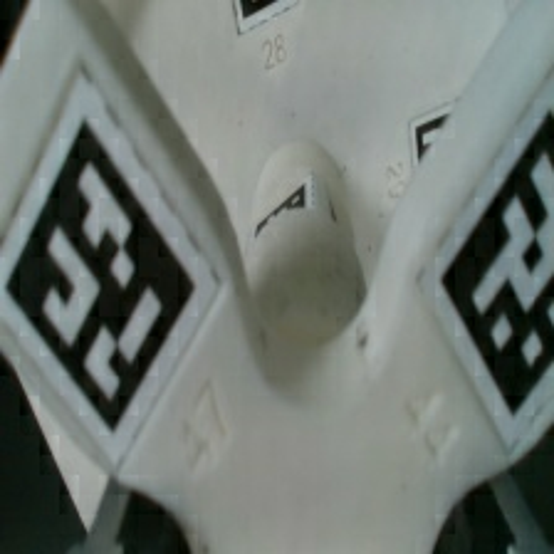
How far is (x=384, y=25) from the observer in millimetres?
157

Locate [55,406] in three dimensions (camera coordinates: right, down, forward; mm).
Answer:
(-35, 12, 61)

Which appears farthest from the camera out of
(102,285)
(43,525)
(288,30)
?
(43,525)

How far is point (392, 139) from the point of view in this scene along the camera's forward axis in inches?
6.56

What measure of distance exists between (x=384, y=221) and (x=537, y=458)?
0.116m

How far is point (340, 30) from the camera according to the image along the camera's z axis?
15.9 cm

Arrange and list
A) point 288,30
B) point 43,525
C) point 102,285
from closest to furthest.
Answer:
point 102,285 < point 288,30 < point 43,525

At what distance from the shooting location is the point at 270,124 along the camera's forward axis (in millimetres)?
169

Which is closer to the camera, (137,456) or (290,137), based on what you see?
(137,456)

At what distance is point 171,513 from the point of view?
0.069m

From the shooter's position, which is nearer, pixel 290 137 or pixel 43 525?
pixel 290 137

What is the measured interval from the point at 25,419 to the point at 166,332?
0.206m

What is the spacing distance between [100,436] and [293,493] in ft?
0.109

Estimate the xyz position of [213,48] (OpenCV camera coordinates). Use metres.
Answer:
(-0.028, -0.053, 0.163)

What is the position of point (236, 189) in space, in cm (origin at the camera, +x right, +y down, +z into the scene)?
(-2.0, -2.1, 17.5)

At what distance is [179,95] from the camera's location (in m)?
0.168

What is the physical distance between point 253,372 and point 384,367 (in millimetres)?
22

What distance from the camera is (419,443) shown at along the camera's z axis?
69mm

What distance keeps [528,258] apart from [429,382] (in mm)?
18

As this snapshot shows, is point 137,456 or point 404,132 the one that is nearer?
point 137,456

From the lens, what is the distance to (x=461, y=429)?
0.223ft

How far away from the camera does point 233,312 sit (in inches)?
2.41
